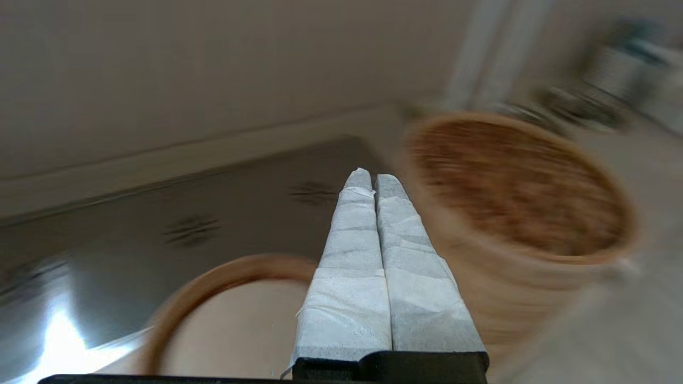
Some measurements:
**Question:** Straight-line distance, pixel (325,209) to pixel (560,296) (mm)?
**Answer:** 477 mm

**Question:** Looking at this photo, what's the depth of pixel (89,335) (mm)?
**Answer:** 523 mm

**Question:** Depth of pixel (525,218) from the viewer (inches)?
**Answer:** 14.3 in

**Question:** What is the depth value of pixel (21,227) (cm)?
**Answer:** 64.4 cm

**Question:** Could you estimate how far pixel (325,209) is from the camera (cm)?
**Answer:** 74.8 cm

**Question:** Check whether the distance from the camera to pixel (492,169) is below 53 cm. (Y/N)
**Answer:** Y

